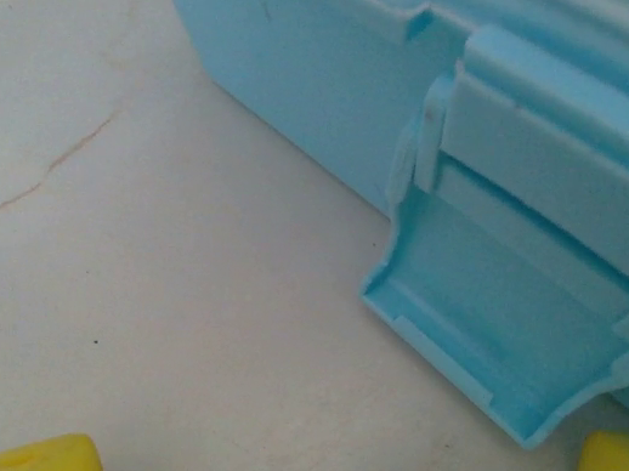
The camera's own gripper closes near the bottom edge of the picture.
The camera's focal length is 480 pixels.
* **L/R of the light-blue tool kit case @ (530, 130) w.r.t. gripper:** right
* **measured depth of the light-blue tool kit case @ (530, 130):** 2 inches
